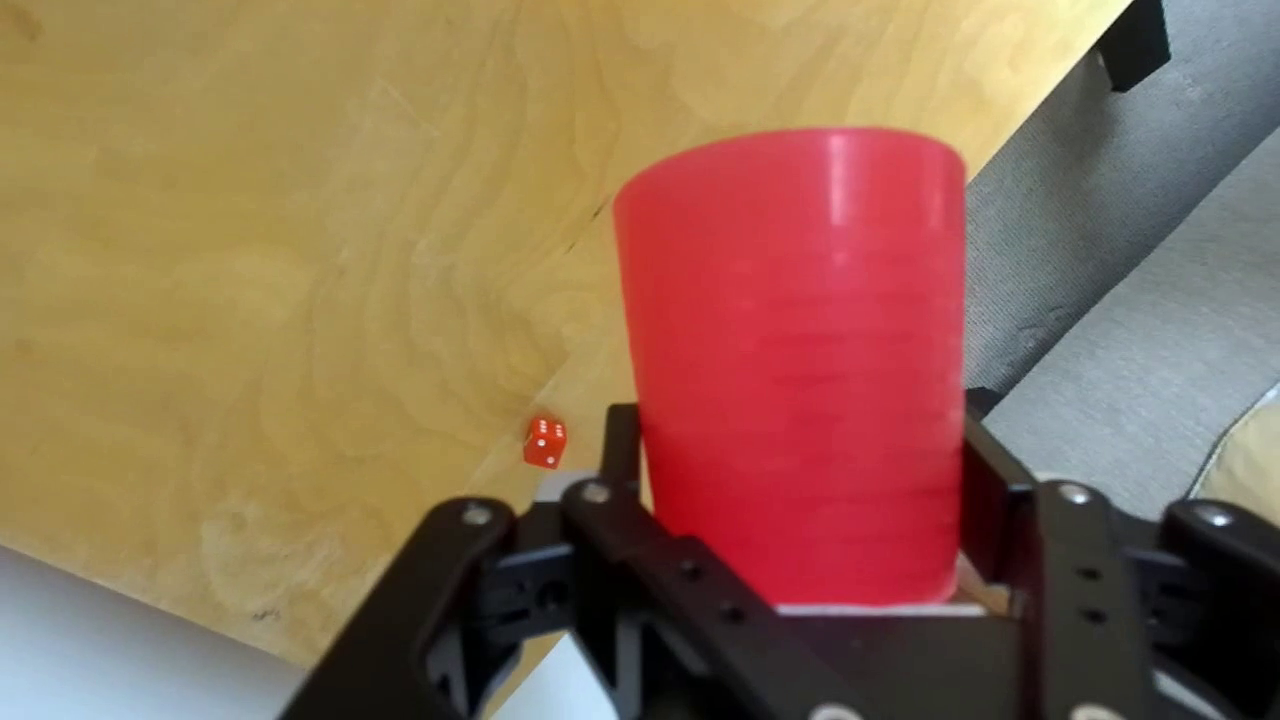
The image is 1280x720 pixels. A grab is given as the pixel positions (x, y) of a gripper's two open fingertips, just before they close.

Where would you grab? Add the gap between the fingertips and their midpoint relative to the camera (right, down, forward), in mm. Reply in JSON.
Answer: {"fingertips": [[501, 427], [583, 450]], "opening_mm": 38, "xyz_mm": [-45, 34, 324]}

